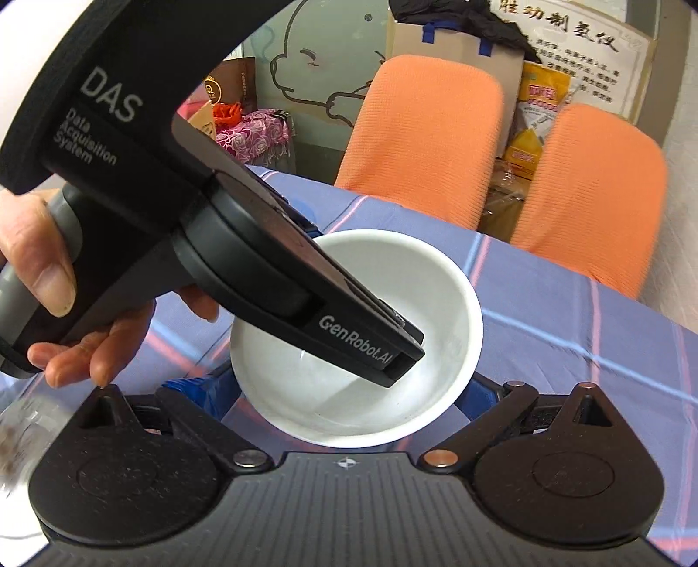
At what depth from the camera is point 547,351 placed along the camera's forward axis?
0.793ft

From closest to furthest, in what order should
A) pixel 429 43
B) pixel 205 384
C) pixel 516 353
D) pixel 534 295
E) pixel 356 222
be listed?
1. pixel 205 384
2. pixel 516 353
3. pixel 534 295
4. pixel 356 222
5. pixel 429 43

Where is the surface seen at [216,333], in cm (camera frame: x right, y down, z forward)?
(-10.9, 4.0, 25.2)

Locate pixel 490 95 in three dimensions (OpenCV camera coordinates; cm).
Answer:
(30.4, -40.7, 56.1)

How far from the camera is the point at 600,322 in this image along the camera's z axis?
26.2 centimetres

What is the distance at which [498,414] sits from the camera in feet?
0.24

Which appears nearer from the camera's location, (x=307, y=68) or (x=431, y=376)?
(x=431, y=376)

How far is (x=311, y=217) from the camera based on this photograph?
360 mm

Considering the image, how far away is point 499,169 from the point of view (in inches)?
33.48

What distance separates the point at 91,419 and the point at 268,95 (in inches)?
66.00

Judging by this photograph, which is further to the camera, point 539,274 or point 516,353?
point 539,274

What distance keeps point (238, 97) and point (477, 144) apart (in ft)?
3.94

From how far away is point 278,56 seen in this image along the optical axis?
1.22 metres

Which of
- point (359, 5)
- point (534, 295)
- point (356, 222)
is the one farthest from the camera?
point (359, 5)

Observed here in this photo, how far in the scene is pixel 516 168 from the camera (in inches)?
35.40

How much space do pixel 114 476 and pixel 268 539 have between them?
0.105 feet

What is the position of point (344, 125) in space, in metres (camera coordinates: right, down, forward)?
(-0.018, -0.716, 1.333)

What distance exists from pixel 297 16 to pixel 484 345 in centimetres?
148.7

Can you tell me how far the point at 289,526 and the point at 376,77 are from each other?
2.781ft

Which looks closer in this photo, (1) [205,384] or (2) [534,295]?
(1) [205,384]

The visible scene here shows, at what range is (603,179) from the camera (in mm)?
533

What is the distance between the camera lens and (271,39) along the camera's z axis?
1.16m

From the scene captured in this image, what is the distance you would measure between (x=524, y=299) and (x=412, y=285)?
19.7 centimetres
